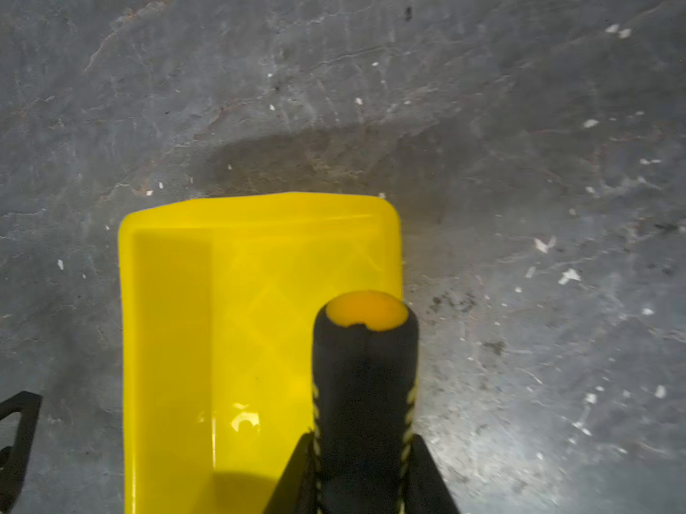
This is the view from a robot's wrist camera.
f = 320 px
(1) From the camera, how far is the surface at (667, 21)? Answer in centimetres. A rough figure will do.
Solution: around 18 cm
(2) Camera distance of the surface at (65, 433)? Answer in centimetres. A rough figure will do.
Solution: around 33 cm
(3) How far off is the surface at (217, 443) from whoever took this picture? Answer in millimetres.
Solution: around 272 mm
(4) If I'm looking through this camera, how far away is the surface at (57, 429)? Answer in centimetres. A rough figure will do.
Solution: around 34 cm
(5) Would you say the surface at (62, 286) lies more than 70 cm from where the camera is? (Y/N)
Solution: N
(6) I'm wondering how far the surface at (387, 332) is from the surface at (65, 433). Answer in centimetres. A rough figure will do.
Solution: around 42 cm
